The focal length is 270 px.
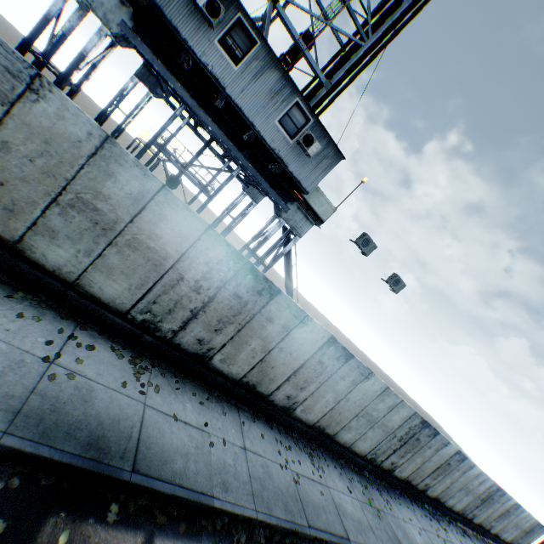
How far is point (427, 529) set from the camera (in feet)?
40.0

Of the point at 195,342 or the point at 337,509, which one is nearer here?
the point at 195,342

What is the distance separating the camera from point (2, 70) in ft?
14.1

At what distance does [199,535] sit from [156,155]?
1747 centimetres

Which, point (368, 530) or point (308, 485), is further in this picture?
point (368, 530)

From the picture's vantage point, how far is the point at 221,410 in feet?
24.1

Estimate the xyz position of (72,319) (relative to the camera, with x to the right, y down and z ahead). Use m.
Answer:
(-4.27, 1.01, 5.83)

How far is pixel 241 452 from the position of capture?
6.72 m

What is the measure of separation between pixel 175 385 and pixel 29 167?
5.40 metres

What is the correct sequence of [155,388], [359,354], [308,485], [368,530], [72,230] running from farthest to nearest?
[359,354]
[368,530]
[308,485]
[155,388]
[72,230]

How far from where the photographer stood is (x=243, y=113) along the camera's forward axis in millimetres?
8508

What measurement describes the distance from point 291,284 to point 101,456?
14.8 m

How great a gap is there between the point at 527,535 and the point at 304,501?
2900 cm

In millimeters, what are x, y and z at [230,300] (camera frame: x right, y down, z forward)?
(-1047, 723, 6906)

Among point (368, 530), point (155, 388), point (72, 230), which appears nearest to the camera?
point (72, 230)

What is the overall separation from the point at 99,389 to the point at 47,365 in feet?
3.18

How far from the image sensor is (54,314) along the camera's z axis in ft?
18.3

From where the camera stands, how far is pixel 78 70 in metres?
8.30

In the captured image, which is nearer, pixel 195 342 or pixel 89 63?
pixel 195 342

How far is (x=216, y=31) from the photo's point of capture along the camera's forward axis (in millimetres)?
7578

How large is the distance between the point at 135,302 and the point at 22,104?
4.03m

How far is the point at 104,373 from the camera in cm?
542

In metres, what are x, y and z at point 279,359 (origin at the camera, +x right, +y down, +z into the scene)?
(0.21, 2.61, 8.08)
